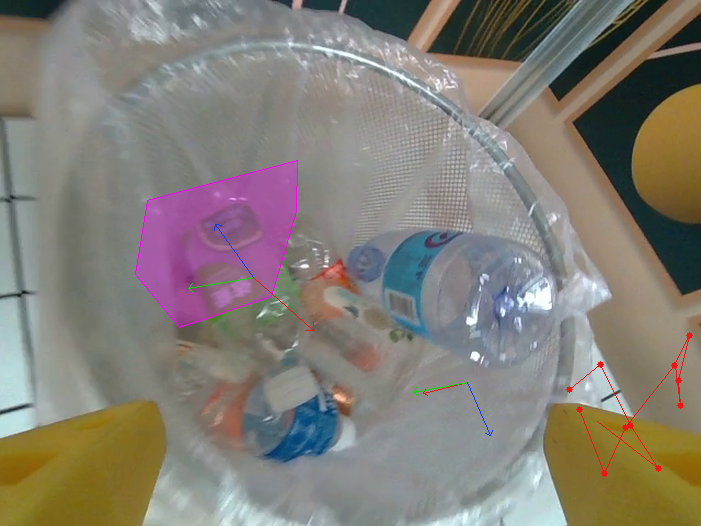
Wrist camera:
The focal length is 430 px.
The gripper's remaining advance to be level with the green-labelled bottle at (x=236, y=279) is 17.4 cm.
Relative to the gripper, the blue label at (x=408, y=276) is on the right.
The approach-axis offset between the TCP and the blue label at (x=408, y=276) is 16.1 cm.
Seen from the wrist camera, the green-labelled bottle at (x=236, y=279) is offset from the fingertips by 7.4 cm to the left.
